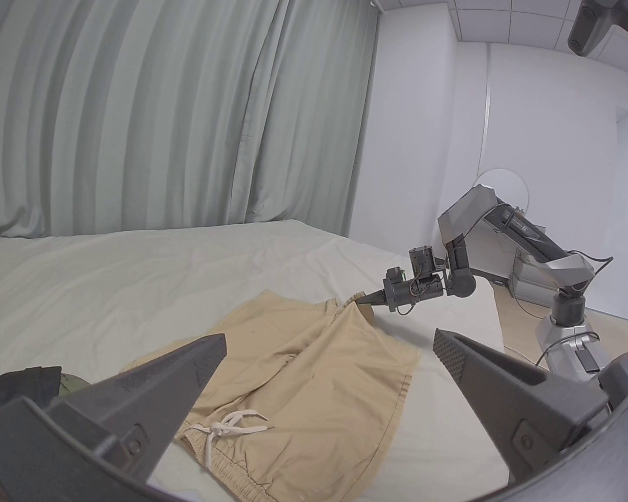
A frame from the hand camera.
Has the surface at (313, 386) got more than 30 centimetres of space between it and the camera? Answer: Yes
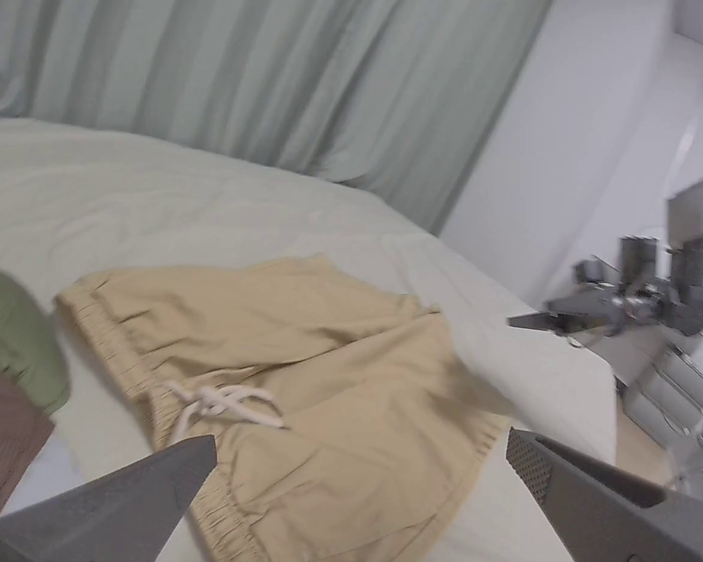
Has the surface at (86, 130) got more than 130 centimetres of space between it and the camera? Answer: No
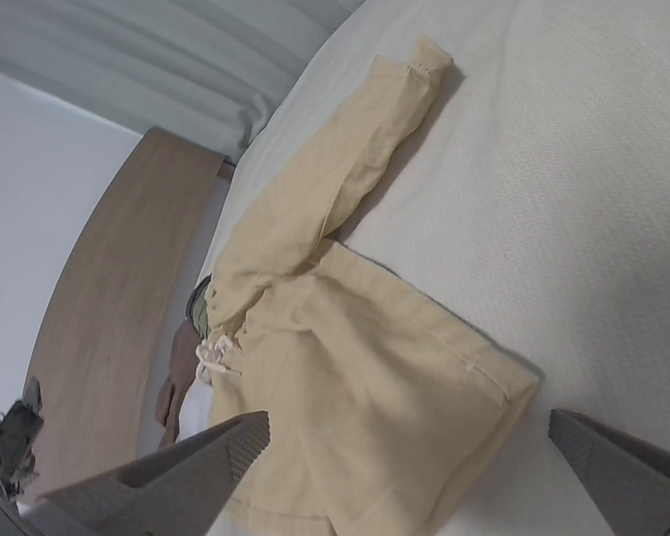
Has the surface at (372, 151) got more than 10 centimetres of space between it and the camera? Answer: Yes
